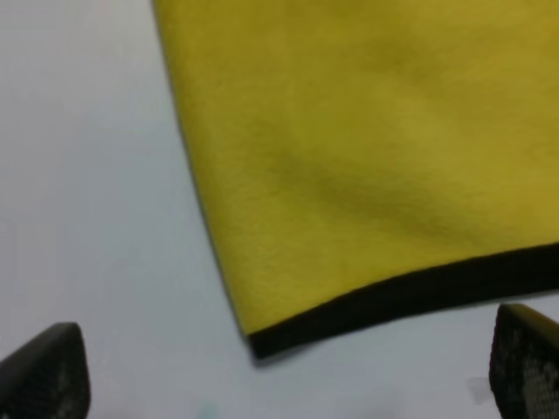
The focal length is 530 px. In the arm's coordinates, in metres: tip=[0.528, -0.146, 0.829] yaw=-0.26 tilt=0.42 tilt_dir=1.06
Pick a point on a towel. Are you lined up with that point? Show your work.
Towel: pixel (373, 139)
Going straight down, the gripper lands at: (260, 297)
Offset right in the picture ≈ 0.041 m
Offset up in the picture ≈ 0.056 m
Picture right, in the arm's axes = (cos(yaw), sin(yaw)) = (cos(-0.26), sin(-0.26)) = (0.966, -0.257)
Picture up, in the arm's axes = (-sin(yaw), cos(yaw)) = (0.257, 0.966)
Move = offset right * picture right + offset up * picture up = 0.041 * (0.966, -0.257) + 0.056 * (0.257, 0.966) = (0.054, 0.044) m
Goal = tip + move = (0.528, -0.146) + (0.054, 0.044) = (0.582, -0.102) m
Length of the move = sqrt(0.054^2 + 0.044^2) = 0.070 m
Lined up (within 0.02 m)? 0.070 >= 0.02, so no
